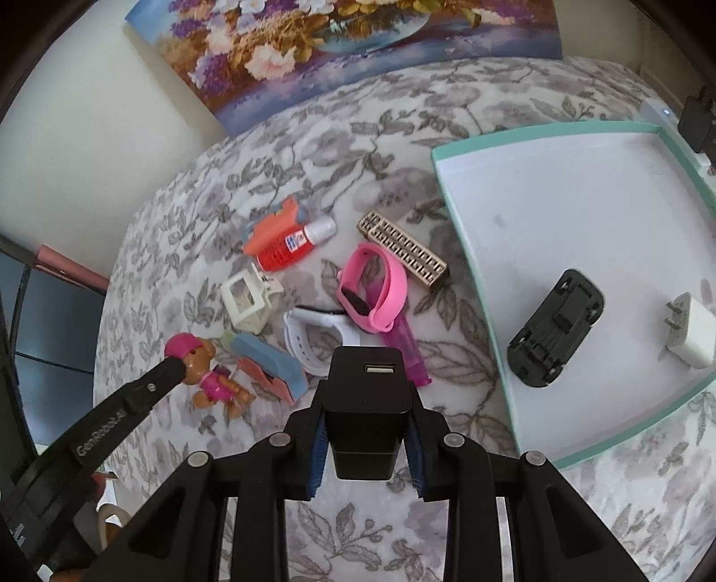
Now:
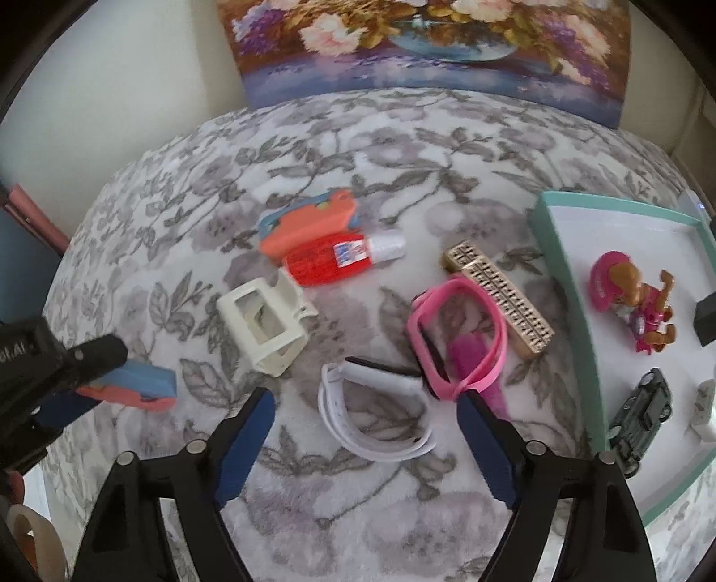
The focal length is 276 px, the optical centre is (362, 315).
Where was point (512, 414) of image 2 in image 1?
[418, 337]
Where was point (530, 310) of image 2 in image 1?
[423, 251]
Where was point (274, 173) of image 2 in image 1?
[252, 191]
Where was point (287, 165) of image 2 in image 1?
[260, 183]
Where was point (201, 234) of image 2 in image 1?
[210, 250]
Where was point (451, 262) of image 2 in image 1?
[362, 230]
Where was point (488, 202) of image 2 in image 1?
[403, 171]
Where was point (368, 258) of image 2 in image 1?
[309, 242]
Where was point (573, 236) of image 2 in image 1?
[484, 177]
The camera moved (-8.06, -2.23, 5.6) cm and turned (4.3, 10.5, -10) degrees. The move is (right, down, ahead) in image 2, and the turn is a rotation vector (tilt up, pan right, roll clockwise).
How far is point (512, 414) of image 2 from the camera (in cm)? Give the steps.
In image 1: (418, 337)
Lens distortion: too large to triangulate
Depth by eye: about 12.8 cm
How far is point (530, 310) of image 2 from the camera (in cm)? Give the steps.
In image 1: (423, 251)
Lens distortion: too large to triangulate
Depth by eye: about 13.4 cm
